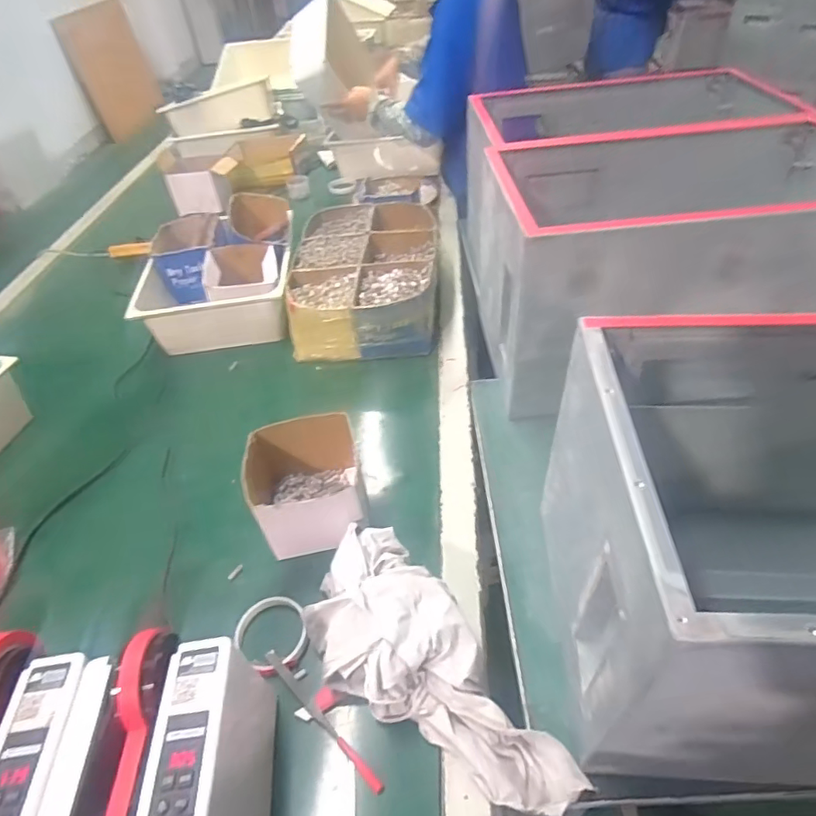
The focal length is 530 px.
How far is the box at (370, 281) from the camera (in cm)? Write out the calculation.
Endpoints: (361, 203), (361, 359)
Physical span ≈ 31.5 cm
Apparent span = 359 - 203 = 156 px
Distance from the camera = focal length × physical span / apparent span = 530 × 31.5 / 156 = 107.0 cm
